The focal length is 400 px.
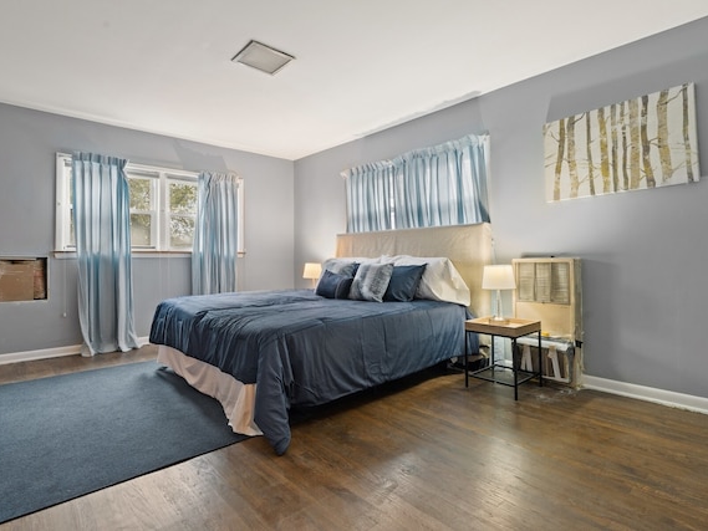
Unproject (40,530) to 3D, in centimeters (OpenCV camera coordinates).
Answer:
(-120, 101, 154)

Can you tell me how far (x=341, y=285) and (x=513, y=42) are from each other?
2395 millimetres

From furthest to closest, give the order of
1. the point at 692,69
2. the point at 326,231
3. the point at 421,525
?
the point at 326,231 → the point at 692,69 → the point at 421,525

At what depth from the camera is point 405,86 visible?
3606 mm

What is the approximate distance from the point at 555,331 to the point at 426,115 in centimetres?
256

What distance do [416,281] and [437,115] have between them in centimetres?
185

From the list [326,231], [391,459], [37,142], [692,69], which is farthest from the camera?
[326,231]

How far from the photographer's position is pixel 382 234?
180 inches

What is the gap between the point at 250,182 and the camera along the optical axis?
18.7 ft

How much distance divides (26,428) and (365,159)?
4073 mm

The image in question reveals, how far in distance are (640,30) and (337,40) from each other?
2.09m

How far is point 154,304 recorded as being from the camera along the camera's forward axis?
4.87m

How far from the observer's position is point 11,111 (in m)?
4.00

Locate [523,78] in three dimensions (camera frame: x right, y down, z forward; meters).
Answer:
(1.47, -1.62, 3.42)

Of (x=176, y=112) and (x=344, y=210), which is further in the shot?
(x=344, y=210)

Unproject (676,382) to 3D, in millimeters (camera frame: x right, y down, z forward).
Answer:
(2192, 795, 2651)

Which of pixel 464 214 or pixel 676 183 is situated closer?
pixel 676 183

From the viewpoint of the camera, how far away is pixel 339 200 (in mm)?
5404

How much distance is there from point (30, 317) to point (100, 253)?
892mm

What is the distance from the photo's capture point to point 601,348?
2992 mm

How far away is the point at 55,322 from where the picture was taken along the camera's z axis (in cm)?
423

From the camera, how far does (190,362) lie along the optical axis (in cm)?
312

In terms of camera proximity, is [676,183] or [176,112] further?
[176,112]
